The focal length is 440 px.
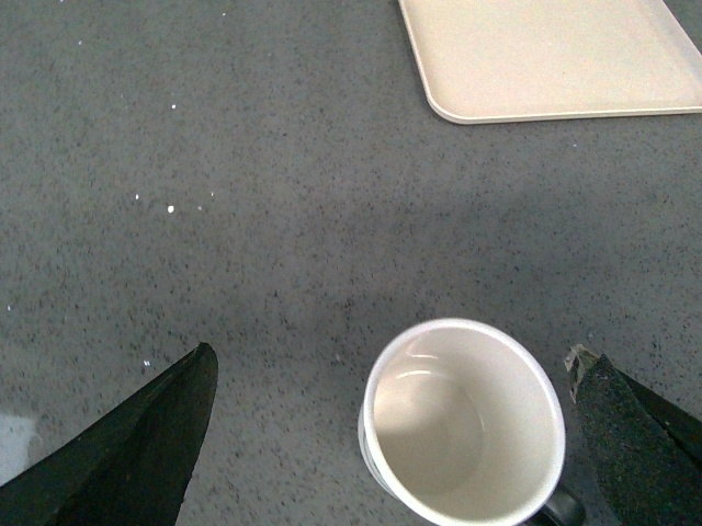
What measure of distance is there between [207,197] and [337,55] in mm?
199

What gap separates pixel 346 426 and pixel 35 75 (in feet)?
1.295

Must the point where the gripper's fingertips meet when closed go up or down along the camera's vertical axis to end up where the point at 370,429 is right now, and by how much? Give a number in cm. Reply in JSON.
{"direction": "down", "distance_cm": 4.6}

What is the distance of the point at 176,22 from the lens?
0.423m

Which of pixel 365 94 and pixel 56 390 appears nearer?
pixel 56 390

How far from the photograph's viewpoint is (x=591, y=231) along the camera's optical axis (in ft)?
1.128

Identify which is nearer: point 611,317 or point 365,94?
point 611,317

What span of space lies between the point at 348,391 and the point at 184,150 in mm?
229

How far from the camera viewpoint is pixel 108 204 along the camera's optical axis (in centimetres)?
32.1

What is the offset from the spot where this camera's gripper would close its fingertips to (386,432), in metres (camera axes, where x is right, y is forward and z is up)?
(0.013, 0.160, -0.076)

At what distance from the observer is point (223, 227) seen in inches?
12.60

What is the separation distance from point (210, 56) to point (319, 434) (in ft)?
1.139

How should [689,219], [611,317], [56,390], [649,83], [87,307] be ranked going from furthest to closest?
[649,83]
[689,219]
[611,317]
[87,307]
[56,390]

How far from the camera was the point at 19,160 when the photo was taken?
33.4 cm

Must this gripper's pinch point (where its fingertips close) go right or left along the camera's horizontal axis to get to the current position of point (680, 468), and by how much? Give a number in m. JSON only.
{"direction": "right", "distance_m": 0.045}

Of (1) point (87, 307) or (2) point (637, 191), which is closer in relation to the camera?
(1) point (87, 307)

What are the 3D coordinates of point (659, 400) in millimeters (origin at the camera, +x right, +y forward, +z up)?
(58, 81, -24)

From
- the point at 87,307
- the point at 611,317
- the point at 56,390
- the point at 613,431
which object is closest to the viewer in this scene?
the point at 613,431

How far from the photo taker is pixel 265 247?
0.315 m

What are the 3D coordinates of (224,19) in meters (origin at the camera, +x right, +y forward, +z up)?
(-0.125, 0.430, 0.248)

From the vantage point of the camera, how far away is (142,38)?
408mm

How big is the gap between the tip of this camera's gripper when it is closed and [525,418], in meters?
0.148

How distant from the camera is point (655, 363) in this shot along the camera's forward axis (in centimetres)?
29.7

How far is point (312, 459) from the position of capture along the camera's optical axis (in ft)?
0.845

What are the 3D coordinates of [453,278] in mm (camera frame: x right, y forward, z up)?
(74, 316, -7)

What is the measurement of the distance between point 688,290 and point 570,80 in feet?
0.740
